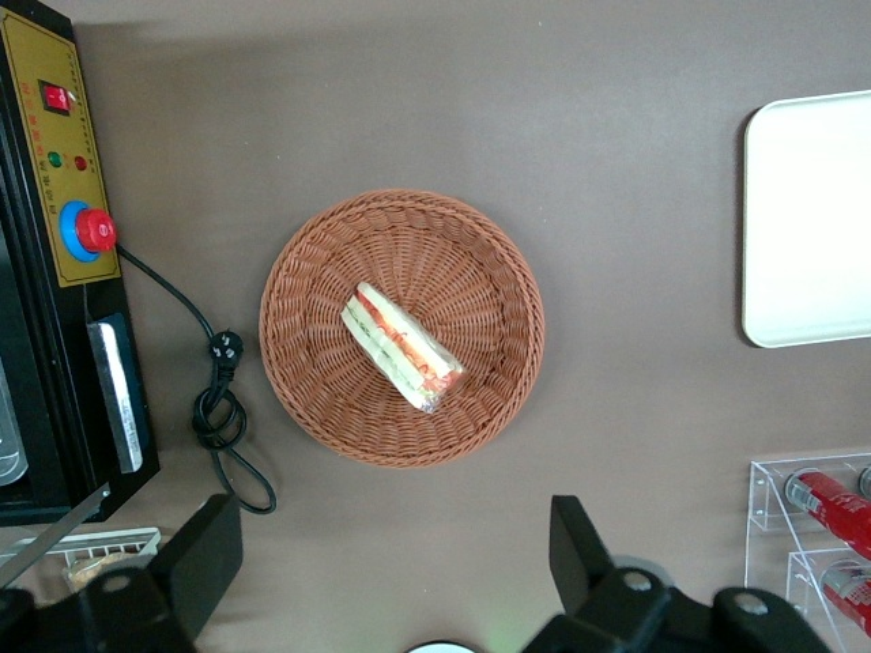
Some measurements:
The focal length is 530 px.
Give the straight-line distance between the basket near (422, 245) and the tool tip.
=> Approximately 16.6 inches.
